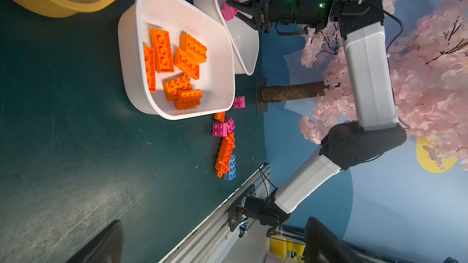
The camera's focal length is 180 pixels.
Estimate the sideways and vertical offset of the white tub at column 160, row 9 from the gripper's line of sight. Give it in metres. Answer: 0.079 to the left, 0.110 up
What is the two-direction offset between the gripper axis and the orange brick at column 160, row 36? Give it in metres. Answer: 0.085 to the left, 0.075 up
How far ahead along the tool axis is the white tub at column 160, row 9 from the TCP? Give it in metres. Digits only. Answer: 0.250
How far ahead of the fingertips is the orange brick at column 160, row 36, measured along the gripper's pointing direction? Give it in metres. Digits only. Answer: 0.256
